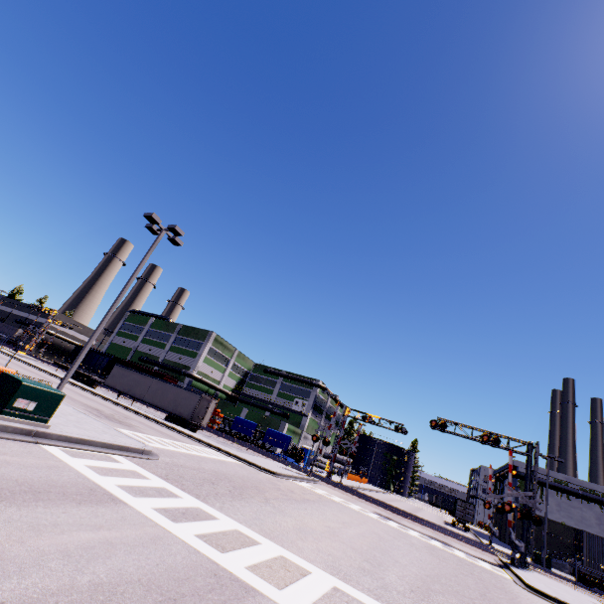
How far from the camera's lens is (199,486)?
447 inches

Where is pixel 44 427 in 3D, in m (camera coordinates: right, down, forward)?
(-8.02, 3.98, 9.96)

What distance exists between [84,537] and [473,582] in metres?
15.1

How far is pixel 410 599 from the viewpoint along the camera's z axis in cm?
791

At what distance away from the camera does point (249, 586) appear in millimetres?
5510

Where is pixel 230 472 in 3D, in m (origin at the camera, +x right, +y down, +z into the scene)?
(-3.83, 9.34, 17.07)

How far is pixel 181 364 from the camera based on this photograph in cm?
5657

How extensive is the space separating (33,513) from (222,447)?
2250cm

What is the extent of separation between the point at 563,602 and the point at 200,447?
2187 centimetres

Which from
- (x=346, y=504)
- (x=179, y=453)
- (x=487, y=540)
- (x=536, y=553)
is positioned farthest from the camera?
(x=487, y=540)

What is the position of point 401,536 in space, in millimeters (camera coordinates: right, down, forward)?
(5591, 13240, 17331)

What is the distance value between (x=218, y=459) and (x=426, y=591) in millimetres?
14418

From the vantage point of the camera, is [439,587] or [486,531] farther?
[486,531]

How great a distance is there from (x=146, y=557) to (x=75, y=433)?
25.3 ft

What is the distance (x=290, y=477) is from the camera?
985 inches

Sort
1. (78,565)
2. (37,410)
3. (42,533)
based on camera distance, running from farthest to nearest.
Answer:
(37,410) > (42,533) > (78,565)

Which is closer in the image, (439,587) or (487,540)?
(439,587)

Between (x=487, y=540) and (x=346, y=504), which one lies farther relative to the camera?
(x=487, y=540)

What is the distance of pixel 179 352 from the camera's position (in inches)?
2290

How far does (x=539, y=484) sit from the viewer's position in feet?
133

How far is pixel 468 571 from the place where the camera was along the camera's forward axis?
14.6 metres

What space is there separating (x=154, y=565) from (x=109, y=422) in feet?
52.5

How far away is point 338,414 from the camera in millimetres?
76040
